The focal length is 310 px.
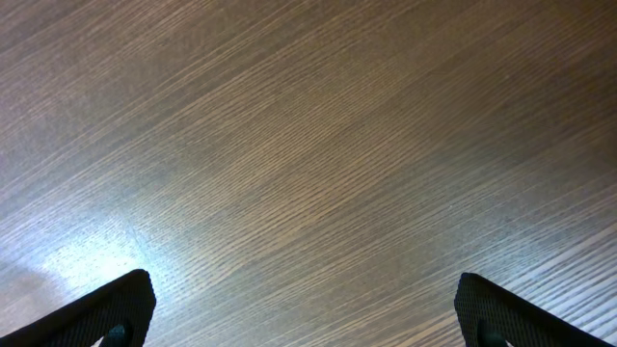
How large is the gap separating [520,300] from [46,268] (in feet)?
1.160

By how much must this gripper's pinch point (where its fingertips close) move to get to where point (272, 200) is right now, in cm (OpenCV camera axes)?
(-2.7, -1.1, 16.4)

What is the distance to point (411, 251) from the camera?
251mm

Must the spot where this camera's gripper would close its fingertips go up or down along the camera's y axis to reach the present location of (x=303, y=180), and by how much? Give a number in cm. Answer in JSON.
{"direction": "up", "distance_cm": 2.8}

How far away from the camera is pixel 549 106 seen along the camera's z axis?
0.787 ft

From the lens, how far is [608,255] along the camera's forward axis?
239 mm

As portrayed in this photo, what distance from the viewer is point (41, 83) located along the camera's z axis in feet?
0.898

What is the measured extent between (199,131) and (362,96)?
13.9 centimetres

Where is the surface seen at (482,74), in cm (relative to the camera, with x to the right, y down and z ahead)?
(13.9, -7.7, 24.3)

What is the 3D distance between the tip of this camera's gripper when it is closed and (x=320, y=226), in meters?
0.162

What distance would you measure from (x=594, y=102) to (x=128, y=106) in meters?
0.375

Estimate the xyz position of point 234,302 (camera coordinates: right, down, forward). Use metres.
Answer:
(-0.060, 0.110, 0.264)

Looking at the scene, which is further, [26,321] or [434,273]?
[26,321]

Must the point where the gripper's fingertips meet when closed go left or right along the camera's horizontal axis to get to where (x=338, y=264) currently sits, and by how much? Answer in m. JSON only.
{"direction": "right", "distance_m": 0.027}

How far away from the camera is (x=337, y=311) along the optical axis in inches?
10.12

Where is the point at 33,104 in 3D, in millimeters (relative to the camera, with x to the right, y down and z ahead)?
(-242, -60, 275)

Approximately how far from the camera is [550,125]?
0.240 meters

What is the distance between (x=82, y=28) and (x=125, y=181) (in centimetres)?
13.9

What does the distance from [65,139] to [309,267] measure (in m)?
0.242

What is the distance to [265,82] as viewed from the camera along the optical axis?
25.7 cm

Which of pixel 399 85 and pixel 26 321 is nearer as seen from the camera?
pixel 399 85

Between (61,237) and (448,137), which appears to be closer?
(448,137)

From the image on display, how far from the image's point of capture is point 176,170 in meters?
0.265

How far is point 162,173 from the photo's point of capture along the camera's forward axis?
0.874ft

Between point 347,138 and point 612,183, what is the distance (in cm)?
20.5
